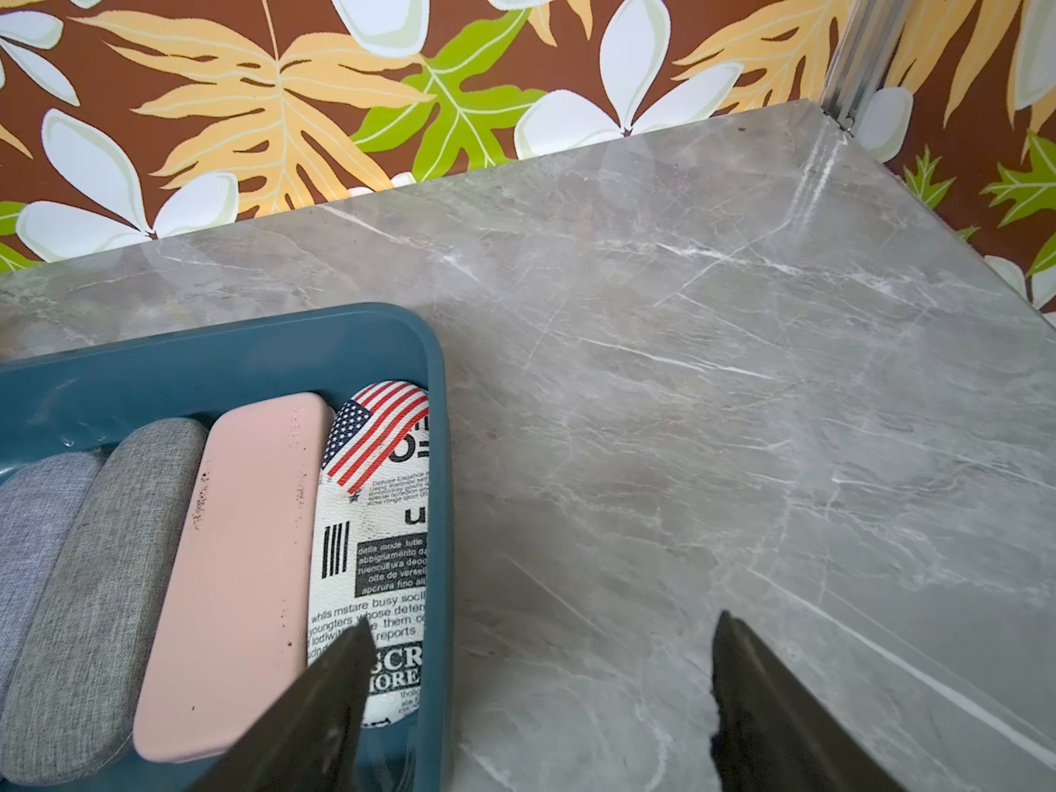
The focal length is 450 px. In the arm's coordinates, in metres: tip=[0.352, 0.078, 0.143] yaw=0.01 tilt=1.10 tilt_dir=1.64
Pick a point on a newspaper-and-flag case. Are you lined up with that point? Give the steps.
Newspaper-and-flag case: at (379, 525)
Where the gripper would land if it went straight down: (570, 702)
Error right in the picture ≈ -0.086 m
Error up in the picture ≈ 0.065 m
Picture right, in the arm's axes = (cos(yaw), sin(yaw)) = (cos(0.01), sin(0.01)) = (1.000, 0.010)
Picture up, in the arm's axes = (-sin(yaw), cos(yaw)) = (-0.010, 1.000)
Move = error right × picture right + error up × picture up = -0.086 × (1.000, 0.010) + 0.065 × (-0.010, 1.000) = (-0.087, 0.064) m
Goal = tip + move = (0.352, 0.078) + (-0.087, 0.064) = (0.265, 0.142) m
Distance to move = √((-0.087)² + 0.064²) = 0.108 m
Lined up (within 0.02 m)? 0.108 ≥ 0.02, so no
